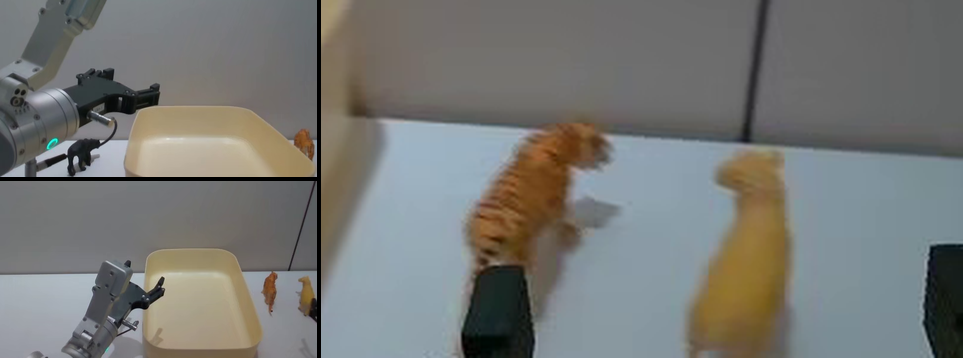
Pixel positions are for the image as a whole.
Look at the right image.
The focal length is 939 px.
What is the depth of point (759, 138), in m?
0.50
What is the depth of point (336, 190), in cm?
41.2
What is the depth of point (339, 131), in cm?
41.8
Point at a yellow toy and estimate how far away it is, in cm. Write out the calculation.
Pixel: (740, 283)
Edge pixels: (699, 283), (788, 300)
Size in pixels = sqrt((788 - 699)^2 + (300 - 283)^2) = 91 px
Real size: about 3.0 cm
Depth = focal length * real size / size in pixels = 939 * 3.0 / 91 = 31.0 cm
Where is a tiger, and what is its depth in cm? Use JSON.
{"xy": [533, 190], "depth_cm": 34.9}
